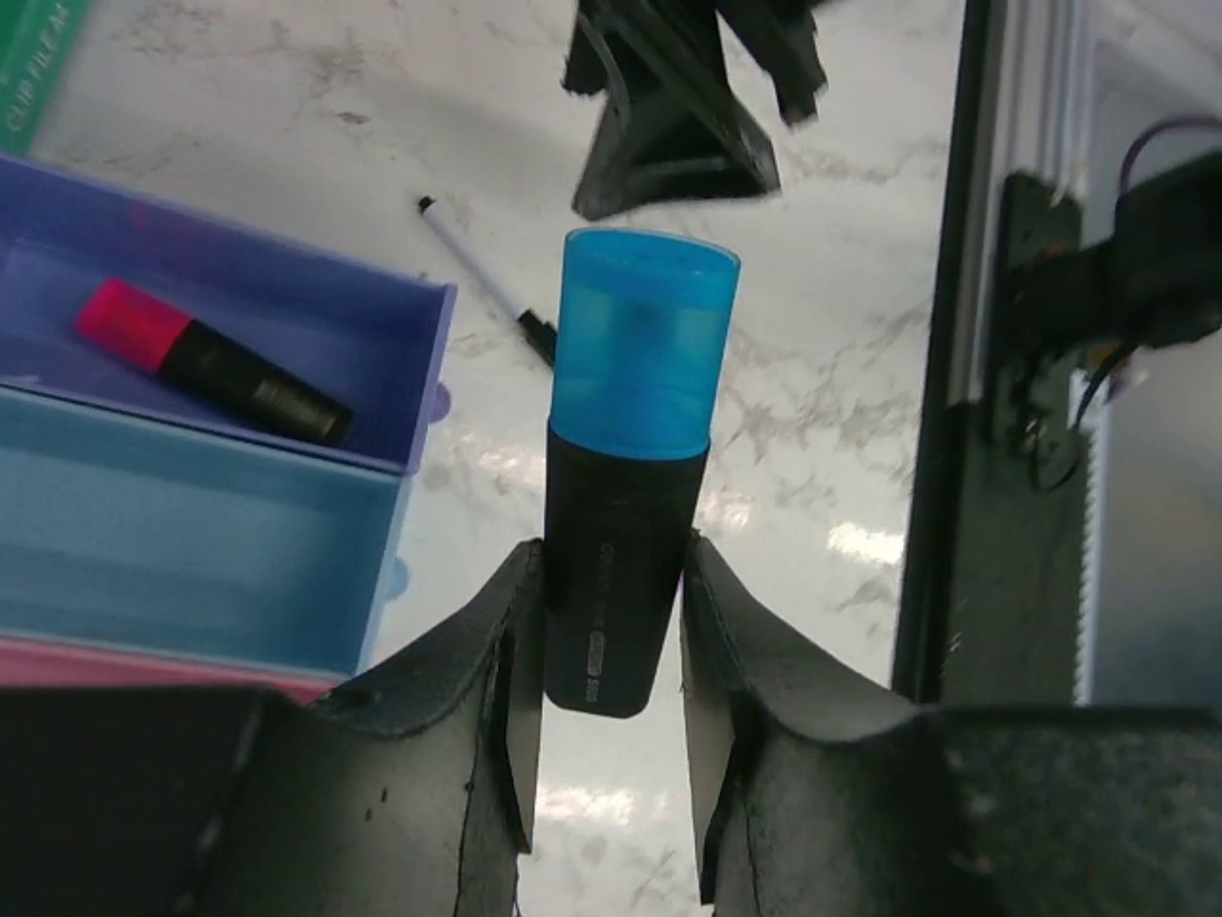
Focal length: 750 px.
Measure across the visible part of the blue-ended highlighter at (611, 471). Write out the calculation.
True size ≈ 2.6 cm
Edge pixels: (548, 462), (699, 484)
Size in pixels = sqrt((699 - 548)^2 + (484 - 462)^2) = 153 px
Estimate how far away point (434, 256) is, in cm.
36.1
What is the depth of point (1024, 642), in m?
0.476
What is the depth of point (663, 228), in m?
0.411
